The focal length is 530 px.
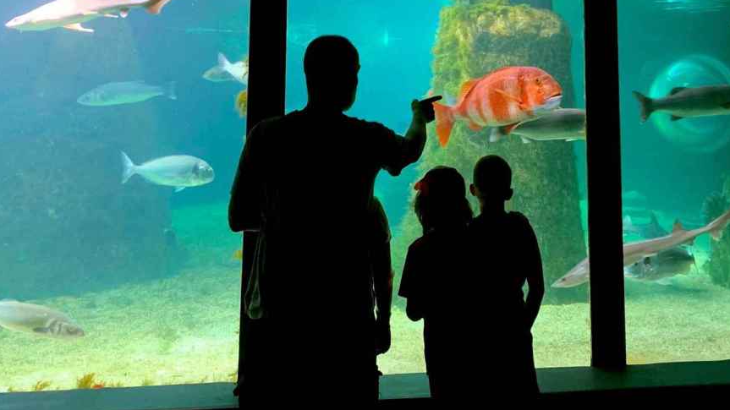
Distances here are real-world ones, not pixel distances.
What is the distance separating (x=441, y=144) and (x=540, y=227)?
5.95 meters

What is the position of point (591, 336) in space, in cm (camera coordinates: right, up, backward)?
(141, -82, -326)

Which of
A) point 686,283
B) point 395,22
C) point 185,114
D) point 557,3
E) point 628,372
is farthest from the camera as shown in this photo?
point 185,114

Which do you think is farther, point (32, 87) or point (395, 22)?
point (395, 22)

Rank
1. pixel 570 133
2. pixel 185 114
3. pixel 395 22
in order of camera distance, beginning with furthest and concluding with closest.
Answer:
pixel 185 114, pixel 395 22, pixel 570 133

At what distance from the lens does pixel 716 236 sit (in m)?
4.77

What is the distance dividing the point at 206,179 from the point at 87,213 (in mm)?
8687

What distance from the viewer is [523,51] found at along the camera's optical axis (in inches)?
334

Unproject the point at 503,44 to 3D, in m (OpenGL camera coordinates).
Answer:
(2.29, 2.65, -8.60)

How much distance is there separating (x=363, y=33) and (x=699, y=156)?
27.5 metres

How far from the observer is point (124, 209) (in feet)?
49.3

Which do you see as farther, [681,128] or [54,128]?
[681,128]

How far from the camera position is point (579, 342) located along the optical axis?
537 centimetres

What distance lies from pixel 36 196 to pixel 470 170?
36.0ft

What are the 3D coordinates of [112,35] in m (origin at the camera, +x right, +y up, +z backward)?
(-8.49, 5.73, -18.13)

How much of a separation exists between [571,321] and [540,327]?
0.63 meters

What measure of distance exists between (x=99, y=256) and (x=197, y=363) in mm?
10250

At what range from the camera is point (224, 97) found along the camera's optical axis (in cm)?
5887

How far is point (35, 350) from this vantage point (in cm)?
756

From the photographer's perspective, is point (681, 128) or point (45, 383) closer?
point (45, 383)

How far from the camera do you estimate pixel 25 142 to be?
47.9 feet

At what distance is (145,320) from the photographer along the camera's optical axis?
1023cm

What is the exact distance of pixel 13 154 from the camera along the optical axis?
1446 cm
